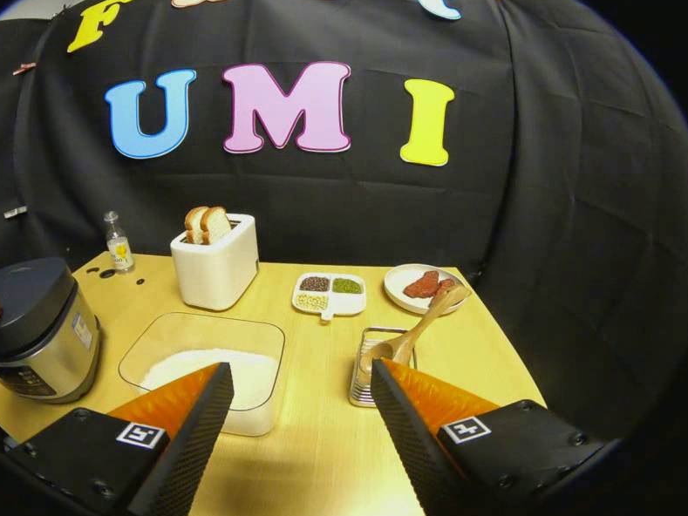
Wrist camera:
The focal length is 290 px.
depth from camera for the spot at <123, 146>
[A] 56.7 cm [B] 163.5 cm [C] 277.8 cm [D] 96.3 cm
[A]

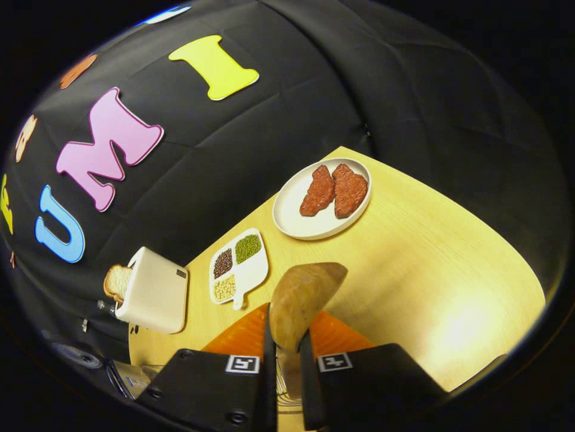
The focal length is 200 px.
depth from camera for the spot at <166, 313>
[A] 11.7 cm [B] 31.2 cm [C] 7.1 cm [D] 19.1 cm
[B]

